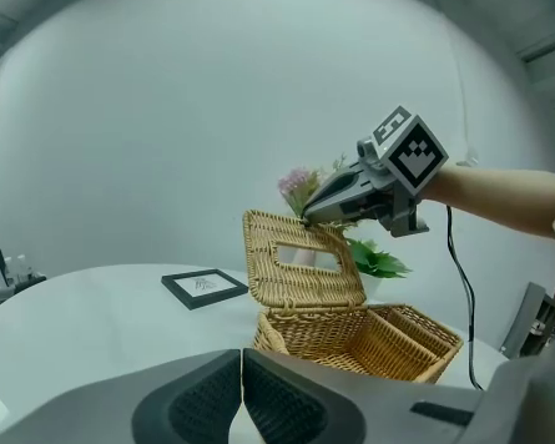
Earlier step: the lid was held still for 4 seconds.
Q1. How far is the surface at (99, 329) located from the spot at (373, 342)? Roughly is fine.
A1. ~15 inches

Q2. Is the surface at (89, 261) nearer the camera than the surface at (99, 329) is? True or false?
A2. False

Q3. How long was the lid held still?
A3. 4 seconds

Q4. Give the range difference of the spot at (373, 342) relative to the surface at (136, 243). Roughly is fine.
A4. Close to -12 inches.

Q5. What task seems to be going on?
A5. Opening or closing a basket lid

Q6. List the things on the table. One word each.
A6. Basket, frame, plant, flowers

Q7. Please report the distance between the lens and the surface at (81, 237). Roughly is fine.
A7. About 20 inches.

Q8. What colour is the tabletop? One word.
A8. White

